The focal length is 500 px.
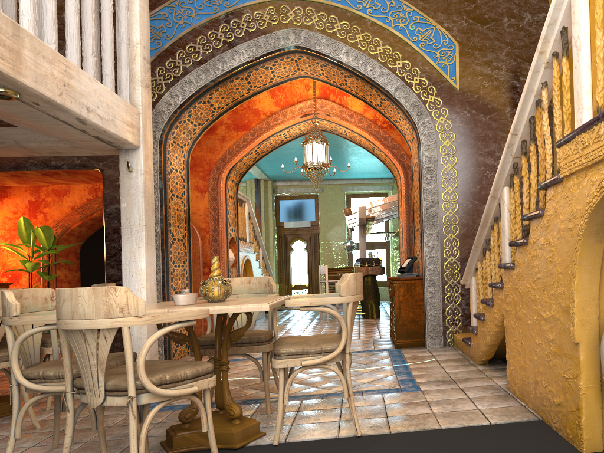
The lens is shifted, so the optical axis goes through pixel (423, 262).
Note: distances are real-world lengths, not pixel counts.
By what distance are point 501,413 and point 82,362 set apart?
9.37 ft

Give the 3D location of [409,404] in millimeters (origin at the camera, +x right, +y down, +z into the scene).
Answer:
(-101, 1232, 4348)

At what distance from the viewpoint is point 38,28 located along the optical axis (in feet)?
15.2

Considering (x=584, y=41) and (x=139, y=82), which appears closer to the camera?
(x=584, y=41)

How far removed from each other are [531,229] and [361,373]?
2.83m

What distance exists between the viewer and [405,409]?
4212mm

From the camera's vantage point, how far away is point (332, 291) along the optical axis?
57.3 feet

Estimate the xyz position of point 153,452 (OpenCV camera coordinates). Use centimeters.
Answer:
(-184, 131, 347)

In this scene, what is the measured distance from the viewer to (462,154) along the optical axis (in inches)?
293

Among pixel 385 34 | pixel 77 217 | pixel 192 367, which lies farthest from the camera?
pixel 77 217

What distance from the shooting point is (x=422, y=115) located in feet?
23.9

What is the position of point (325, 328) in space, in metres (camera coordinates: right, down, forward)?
(-2.01, 1.36, 10.42)

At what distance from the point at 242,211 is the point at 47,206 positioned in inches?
149

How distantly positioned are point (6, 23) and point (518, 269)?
3.88 m

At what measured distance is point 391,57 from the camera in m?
7.33

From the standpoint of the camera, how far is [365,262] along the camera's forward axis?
11854 millimetres

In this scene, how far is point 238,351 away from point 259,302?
1096 millimetres

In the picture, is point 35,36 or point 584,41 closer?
point 584,41

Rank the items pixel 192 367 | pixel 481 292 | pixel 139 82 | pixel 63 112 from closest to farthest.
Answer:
pixel 192 367 → pixel 63 112 → pixel 139 82 → pixel 481 292

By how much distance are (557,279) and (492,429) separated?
1183 mm

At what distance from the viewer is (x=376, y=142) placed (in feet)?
34.2

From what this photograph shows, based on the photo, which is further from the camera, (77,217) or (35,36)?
(77,217)

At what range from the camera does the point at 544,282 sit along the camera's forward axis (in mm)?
3682
